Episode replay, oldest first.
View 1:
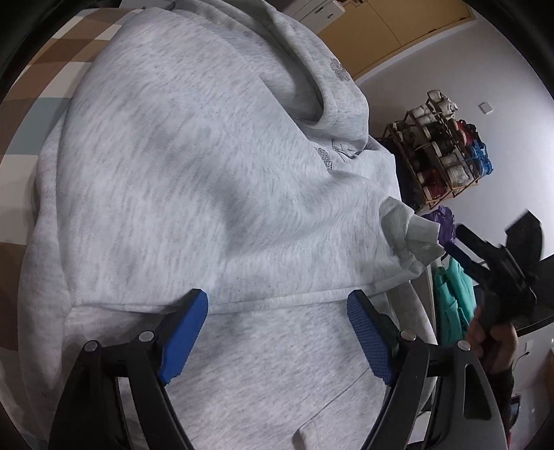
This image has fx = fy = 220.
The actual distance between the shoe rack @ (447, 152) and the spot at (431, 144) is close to 12.2 cm.
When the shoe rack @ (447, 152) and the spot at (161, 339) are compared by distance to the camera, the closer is the spot at (161, 339).
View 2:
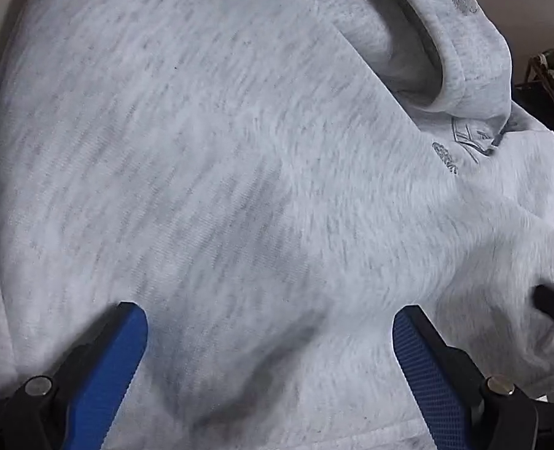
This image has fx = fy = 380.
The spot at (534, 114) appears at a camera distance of 118.2 cm.
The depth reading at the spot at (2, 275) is 9.6 cm.
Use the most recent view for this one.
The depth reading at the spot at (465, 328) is 20.6 cm.
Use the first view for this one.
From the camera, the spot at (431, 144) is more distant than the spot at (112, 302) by 90.2 cm.
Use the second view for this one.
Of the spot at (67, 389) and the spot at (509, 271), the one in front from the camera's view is the spot at (67, 389).
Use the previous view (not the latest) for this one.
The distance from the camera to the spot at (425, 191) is 106.5 cm.
